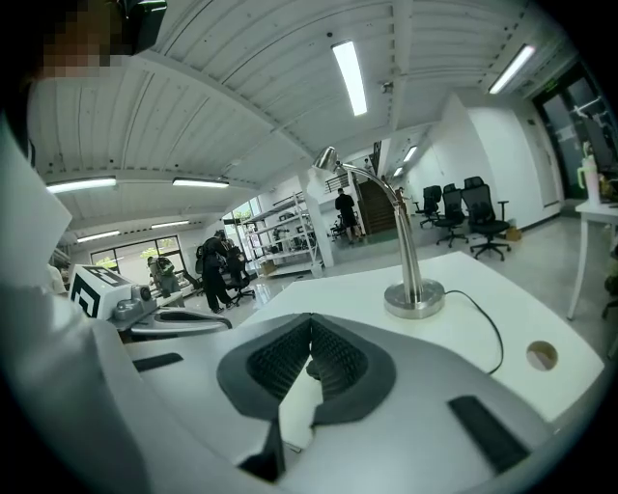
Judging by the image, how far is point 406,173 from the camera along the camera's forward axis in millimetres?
4802

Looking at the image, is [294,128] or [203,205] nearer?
[294,128]

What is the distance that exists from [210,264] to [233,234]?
2.521m

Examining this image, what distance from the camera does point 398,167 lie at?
4.633m

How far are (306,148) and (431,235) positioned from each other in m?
3.551

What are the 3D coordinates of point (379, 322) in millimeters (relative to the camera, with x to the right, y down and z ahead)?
(160, 179, 297)

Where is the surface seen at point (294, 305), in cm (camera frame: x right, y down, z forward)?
(-6.2, 22.1, 51.3)

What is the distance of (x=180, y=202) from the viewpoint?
128.33 inches

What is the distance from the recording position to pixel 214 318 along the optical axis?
0.137m

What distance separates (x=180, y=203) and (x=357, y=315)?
5102 mm

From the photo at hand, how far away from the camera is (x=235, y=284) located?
2830 millimetres

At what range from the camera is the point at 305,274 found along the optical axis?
11.679 feet

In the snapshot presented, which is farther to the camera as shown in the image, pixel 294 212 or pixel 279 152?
pixel 294 212

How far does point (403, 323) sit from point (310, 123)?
3.153 m

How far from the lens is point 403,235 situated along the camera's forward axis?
30.6 cm

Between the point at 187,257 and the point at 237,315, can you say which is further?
the point at 187,257

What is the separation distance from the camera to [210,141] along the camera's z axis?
1.863m
